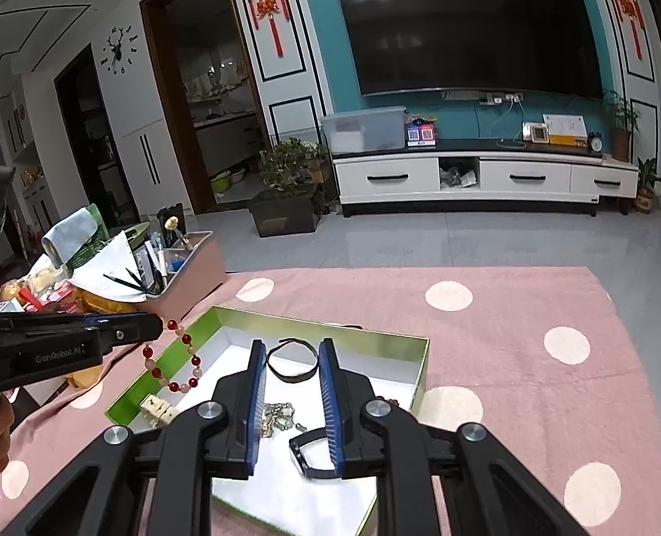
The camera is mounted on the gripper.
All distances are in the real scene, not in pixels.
1. Point (85, 38) from point (112, 69), distance? Reply in plain English.
Close to 2.2ft.
2. closer to camera: point (108, 282) or point (349, 207)? Reply in plain English.
Point (108, 282) is closer.
3. Along the viewing direction, how far away is point (85, 38)? Reply in plain English.
About 5.9ft.
4. how far away is point (112, 69) from the camera in this shot
Reply in plain English.
Looks like 6.5ft.
5. Less than 3ft from the camera: is that where point (463, 101) is?
No.
6. What is the distance between point (108, 282) and point (349, 207), measured point to point? Reply in plain English.
About 5.3ft, straight-line.
